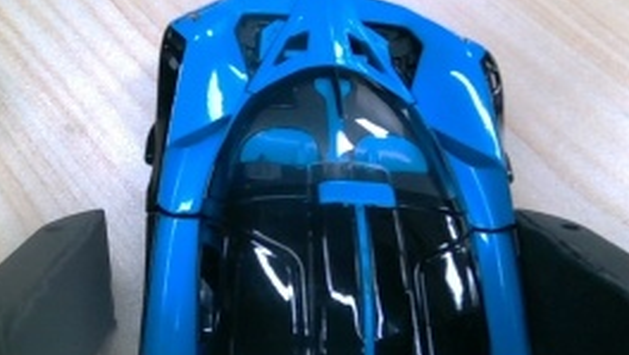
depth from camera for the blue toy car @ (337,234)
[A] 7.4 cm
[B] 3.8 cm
[A] 7.4 cm

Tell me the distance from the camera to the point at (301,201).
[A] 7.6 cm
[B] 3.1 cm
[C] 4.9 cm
[A] 7.6 cm

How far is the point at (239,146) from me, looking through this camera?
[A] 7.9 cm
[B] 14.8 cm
[A] 7.9 cm

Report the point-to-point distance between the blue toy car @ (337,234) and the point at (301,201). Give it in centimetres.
0.7 cm

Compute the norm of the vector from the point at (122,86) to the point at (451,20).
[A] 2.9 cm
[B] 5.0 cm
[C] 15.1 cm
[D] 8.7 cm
[D] 8.7 cm

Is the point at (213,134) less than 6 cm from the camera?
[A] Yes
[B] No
[B] No

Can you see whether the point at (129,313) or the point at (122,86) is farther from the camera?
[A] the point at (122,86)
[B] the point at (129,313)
[A] the point at (122,86)

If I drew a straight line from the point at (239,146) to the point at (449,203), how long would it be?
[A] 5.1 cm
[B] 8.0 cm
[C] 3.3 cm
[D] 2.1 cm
[C] 3.3 cm

